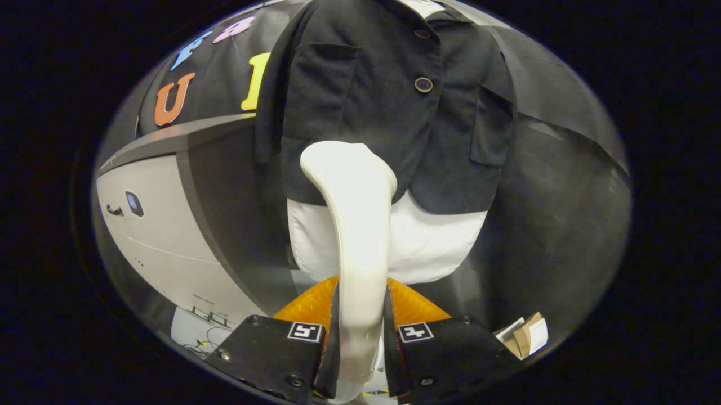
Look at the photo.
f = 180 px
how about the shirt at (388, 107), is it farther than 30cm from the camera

No

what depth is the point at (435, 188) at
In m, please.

It's about 0.222m away.

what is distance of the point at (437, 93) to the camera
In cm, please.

It's about 16.1cm away.

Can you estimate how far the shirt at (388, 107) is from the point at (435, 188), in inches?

Best guess: 5.0in.

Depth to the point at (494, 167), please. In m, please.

Roughly 0.225m from the viewpoint.

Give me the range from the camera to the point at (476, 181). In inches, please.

Looks like 9.0in.

